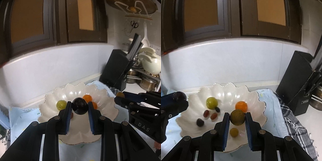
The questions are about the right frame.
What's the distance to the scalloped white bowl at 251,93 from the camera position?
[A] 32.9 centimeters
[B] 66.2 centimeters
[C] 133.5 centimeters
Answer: A
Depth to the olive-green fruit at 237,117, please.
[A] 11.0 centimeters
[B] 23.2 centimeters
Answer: A
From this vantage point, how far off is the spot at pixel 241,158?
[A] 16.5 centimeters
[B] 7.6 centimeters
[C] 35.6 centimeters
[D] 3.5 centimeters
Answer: A
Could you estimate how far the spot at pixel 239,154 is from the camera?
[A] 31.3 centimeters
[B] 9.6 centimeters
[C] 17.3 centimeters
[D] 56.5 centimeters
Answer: C
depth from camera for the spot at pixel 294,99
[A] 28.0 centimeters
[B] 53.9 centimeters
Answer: A
